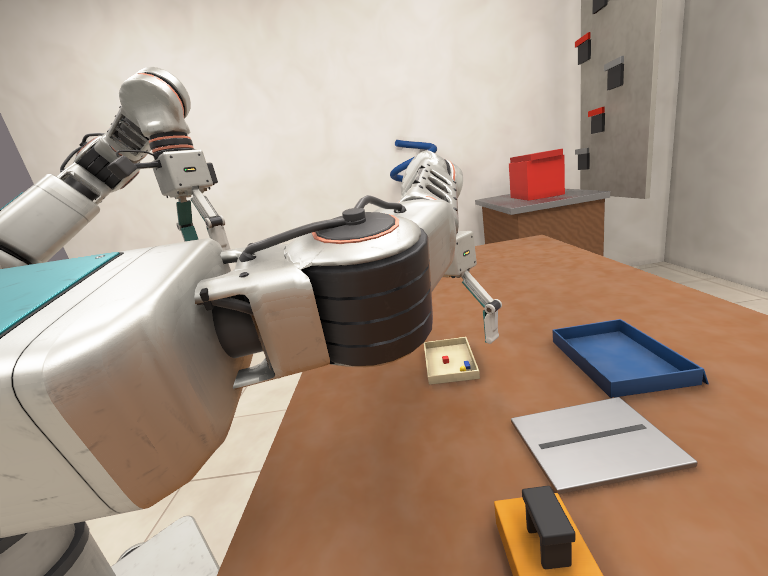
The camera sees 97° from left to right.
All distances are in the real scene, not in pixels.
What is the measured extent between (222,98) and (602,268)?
3096mm

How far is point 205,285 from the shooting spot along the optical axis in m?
0.196

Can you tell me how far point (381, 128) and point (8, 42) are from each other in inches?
119.35

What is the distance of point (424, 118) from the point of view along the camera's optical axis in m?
2.872

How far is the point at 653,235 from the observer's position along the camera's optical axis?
3.176 m

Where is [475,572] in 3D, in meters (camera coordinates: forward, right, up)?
(0.317, 0.085, -0.265)

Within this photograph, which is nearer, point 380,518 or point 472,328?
point 380,518

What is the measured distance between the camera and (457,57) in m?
2.735

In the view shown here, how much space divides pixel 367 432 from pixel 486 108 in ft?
9.944

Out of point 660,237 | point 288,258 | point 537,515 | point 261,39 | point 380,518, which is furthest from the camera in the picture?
point 660,237

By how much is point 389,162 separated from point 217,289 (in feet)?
9.836

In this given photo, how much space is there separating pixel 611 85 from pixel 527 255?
71.27 inches

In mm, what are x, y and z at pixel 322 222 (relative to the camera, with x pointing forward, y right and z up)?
(222, -40, 43)

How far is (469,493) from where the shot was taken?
0.394m

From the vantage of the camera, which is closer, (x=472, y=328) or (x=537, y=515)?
(x=537, y=515)

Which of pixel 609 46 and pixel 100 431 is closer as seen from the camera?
pixel 100 431

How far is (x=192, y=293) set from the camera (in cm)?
19.0

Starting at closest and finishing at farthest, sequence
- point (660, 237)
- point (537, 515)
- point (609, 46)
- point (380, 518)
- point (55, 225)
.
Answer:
point (537, 515) → point (380, 518) → point (55, 225) → point (609, 46) → point (660, 237)

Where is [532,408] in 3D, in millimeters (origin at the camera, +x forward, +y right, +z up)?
(506, 221, -179)

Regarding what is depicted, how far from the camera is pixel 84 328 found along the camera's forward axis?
14.1cm

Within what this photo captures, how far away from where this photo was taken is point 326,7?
2.632 m

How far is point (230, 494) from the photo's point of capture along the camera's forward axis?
4.989ft

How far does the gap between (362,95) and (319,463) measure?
2.982 metres
